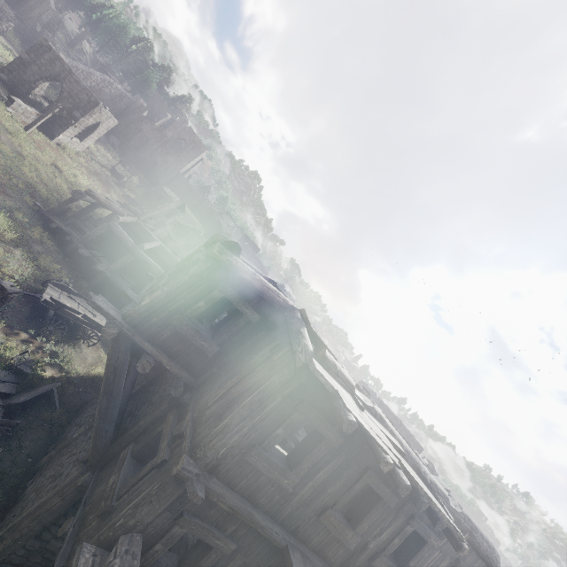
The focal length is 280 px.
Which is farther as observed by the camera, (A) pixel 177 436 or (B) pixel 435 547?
(B) pixel 435 547

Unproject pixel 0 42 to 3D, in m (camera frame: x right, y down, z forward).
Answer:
(-29.64, -25.19, 29.69)

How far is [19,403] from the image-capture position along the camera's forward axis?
945cm

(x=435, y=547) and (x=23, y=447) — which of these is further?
(x=23, y=447)

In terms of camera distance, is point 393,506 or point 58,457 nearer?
point 393,506

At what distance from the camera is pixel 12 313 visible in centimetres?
1130

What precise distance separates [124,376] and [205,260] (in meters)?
3.23

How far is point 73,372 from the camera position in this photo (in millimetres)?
11758

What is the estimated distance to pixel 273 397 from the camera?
16.4 ft

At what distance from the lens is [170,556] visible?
535cm

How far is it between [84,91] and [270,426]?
33.9m

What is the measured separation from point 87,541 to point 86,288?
48.1ft

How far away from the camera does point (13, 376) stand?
9.62m

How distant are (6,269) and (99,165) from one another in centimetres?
2742

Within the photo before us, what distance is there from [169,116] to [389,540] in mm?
64350

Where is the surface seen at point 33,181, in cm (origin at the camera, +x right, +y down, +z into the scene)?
(-1607, -657, 1820)

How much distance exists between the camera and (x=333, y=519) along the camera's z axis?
5.84 meters

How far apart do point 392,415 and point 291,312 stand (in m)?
34.0

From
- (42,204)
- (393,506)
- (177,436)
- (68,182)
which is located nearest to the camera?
(177,436)

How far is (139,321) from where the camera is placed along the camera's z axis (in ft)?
20.4

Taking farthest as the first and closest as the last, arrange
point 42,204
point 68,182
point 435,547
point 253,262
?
point 253,262 > point 68,182 > point 42,204 > point 435,547

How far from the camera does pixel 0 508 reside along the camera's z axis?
7.38 metres

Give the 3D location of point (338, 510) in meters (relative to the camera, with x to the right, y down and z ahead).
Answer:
(1.22, 5.00, 6.24)
